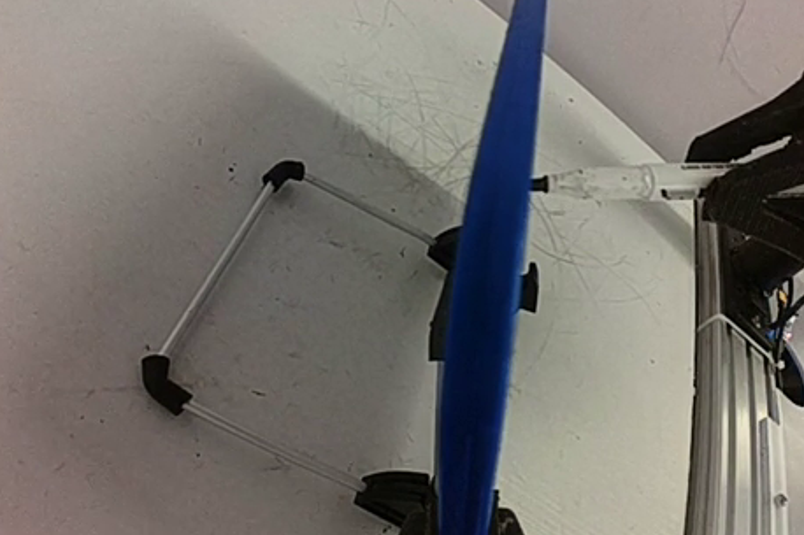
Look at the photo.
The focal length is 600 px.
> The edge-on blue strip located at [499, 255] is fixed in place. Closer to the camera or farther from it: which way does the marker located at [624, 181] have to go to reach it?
Closer
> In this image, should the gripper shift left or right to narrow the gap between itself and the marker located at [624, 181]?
Right
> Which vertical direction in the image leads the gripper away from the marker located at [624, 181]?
Down
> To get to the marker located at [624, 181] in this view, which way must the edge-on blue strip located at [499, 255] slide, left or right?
Right
